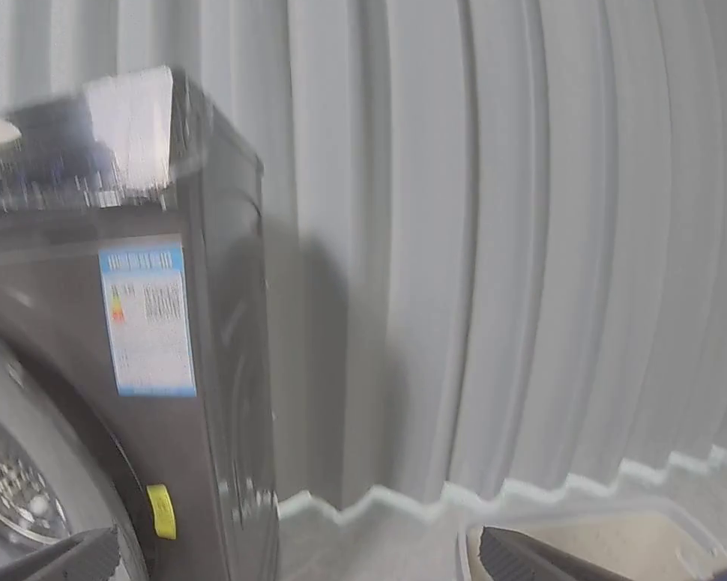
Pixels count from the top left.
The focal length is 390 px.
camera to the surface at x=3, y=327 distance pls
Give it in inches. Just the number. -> 9.6
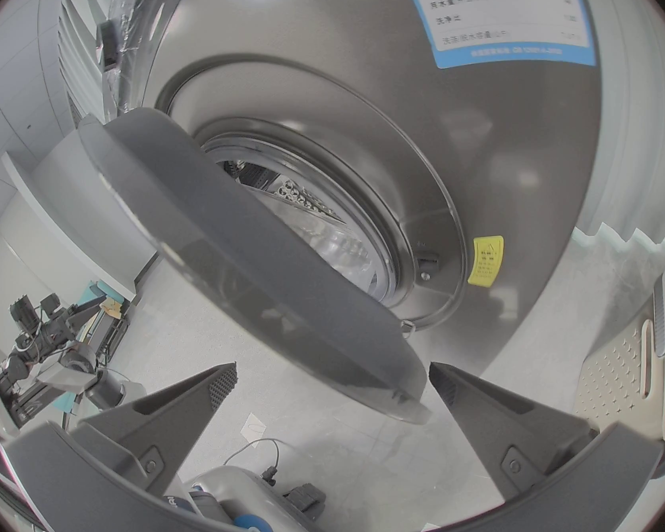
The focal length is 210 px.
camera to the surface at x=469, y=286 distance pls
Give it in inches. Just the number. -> 6.2
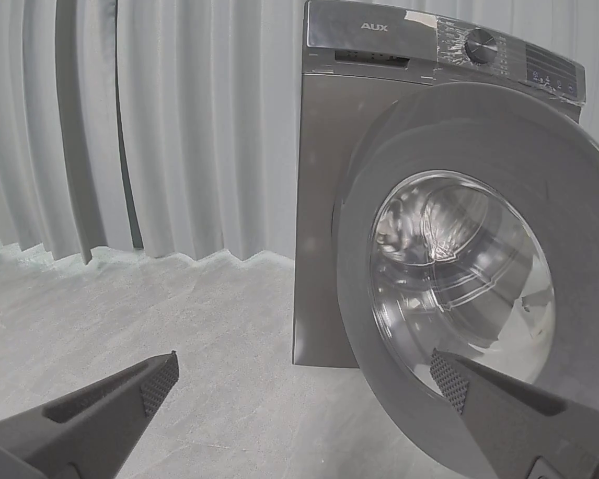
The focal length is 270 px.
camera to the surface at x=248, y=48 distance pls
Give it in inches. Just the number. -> 32.0
